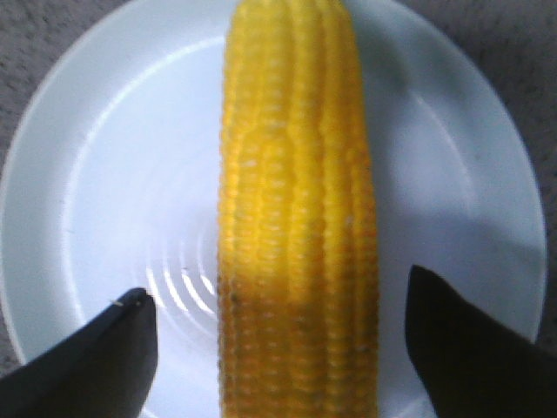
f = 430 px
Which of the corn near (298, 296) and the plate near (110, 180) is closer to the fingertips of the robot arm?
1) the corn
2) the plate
1) the corn
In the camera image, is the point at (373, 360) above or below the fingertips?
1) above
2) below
2) below
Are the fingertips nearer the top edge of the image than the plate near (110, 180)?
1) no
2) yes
1) no
